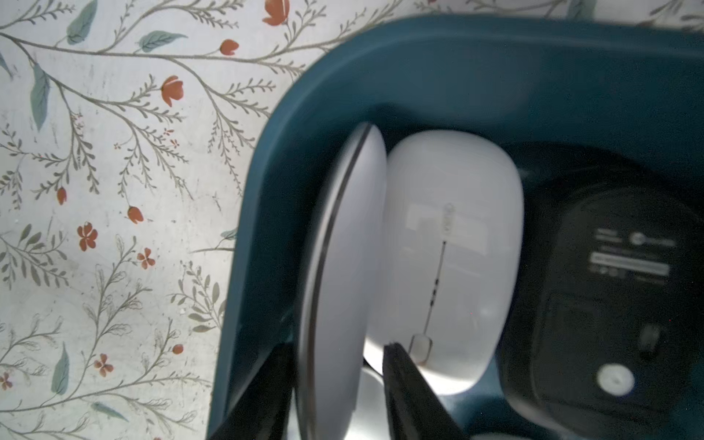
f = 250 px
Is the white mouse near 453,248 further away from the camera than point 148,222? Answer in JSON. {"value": false}
